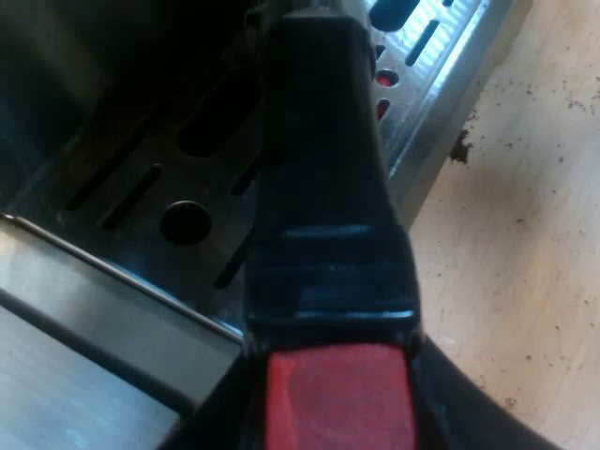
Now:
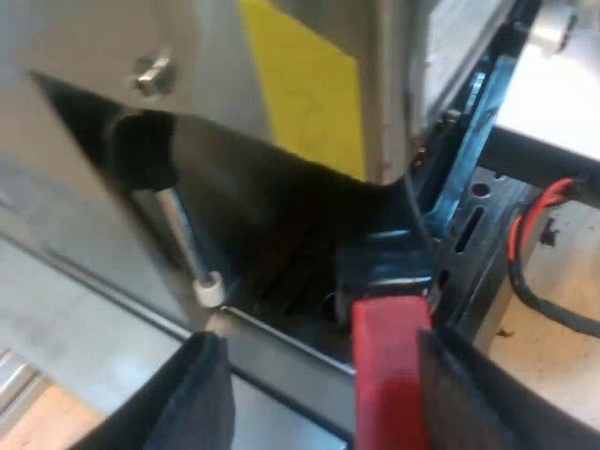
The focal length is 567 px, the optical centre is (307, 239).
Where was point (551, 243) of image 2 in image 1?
[463, 159]
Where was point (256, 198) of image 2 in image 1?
[60, 47]
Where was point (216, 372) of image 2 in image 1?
on the gripper
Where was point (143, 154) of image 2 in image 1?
out of view
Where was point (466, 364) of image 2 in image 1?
on the gripper
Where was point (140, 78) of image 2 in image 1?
out of view
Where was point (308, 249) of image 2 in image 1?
[149, 140]
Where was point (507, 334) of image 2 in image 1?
hidden
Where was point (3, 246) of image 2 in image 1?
out of view
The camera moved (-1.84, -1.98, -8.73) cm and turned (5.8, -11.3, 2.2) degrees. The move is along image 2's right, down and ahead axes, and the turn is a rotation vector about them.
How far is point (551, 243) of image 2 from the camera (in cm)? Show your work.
Match in image 1: (463, 159)
Lens distortion: small
Without the rotation = (463, 159) rotated by (-5.8, 11.3, -2.2) degrees = (587, 205)
Parallax in y = 205 - 243 = -38 px
Pixels from centre = 205 - 239 = -34 px
Depth = (focal length * move down - pixels from centre * move ahead) / parallax = (567 * (-1.98) - (-34) * (-8.73)) / (-38) = (-1122.66 - 296.82) / (-38) = -1419.48 / (-38) = 37.4 cm
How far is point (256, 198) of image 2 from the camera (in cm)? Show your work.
Match in image 1: (60, 47)
Lens distortion: small
Without the rotation = (60, 47) rotated by (-5.8, 11.3, -2.2) degrees = (183, 126)
Parallax in x = 183 - 256 = -73 px
Pixels from centre = 183 - 307 = -124 px
Depth = (focal length * move right - pixels from centre * move ahead) / parallax = (567 * (-1.84) - (-124) * (-8.73)) / (-73) = (-1043.28 - 1082.52) / (-73) = -2125.8 / (-73) = 29.1 cm
